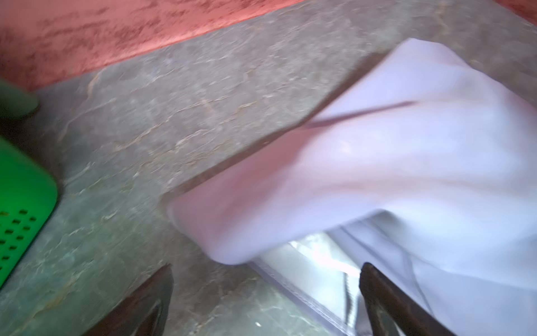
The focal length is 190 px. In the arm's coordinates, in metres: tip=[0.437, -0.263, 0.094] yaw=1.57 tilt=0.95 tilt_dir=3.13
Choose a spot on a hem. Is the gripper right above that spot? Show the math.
Hem: at (290, 288)
Going straight down, the gripper lands at: (265, 272)
Offset right in the picture: about 0.022 m
Offset up in the picture: about -0.012 m
Picture right, in the arm's axes = (cos(yaw), sin(yaw)) = (cos(1.57), sin(1.57)) = (0.001, 1.000)
Picture up, in the arm's axes = (-sin(yaw), cos(yaw)) = (-1.000, 0.001)
Move = offset right * picture right + offset up * picture up = 0.022 * (0.001, 1.000) + (-0.012) * (-1.000, 0.001) = (0.012, 0.022) m
New position = tip + move = (0.437, -0.263) + (0.012, 0.022) = (0.449, -0.241) m
Length of the move = sqrt(0.012^2 + 0.022^2) = 0.025 m
Lined up (within 0.02 m)? 0.025 >= 0.02, so no
